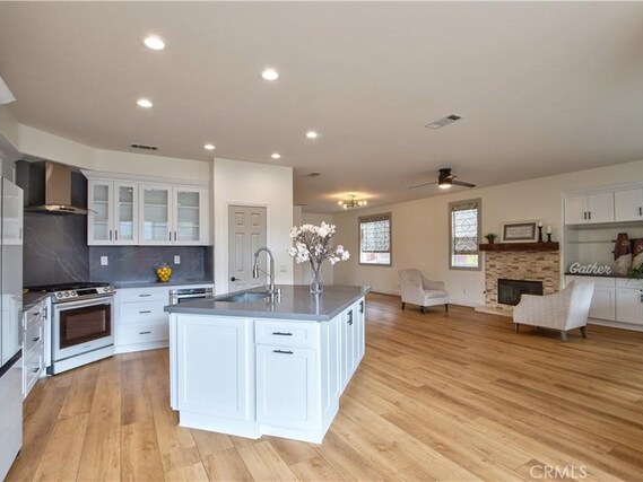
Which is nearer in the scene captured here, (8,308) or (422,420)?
(8,308)

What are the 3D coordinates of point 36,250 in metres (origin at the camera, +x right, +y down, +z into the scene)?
(-3.36, 0.11, 4.24)

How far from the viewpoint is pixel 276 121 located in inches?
141

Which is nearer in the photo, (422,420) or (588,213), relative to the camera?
(422,420)

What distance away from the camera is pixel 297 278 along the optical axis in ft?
35.3

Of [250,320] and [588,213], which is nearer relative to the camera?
[250,320]

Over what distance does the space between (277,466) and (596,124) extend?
14.4 feet

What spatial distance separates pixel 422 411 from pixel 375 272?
301 inches

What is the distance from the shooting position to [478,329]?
5.75 meters

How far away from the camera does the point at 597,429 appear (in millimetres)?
2538

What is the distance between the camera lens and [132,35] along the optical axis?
2.17 m

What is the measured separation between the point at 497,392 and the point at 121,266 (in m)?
4.78

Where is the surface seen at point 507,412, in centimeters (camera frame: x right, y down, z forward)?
(149, 137, 282)

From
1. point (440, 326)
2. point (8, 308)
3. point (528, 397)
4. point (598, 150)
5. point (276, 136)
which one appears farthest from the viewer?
point (440, 326)

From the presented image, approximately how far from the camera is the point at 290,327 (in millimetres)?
2409

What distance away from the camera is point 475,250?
7.69 m

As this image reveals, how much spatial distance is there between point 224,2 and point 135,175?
3.48 metres

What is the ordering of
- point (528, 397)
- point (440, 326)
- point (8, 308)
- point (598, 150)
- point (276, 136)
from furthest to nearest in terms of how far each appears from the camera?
point (440, 326)
point (598, 150)
point (276, 136)
point (528, 397)
point (8, 308)

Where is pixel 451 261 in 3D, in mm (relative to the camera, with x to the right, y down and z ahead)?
(2990, 467, 8138)

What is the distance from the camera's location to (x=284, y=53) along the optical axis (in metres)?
2.37

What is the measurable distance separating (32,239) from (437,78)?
15.4 feet

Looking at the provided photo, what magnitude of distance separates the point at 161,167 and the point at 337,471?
4.35 metres

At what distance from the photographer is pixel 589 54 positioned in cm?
238
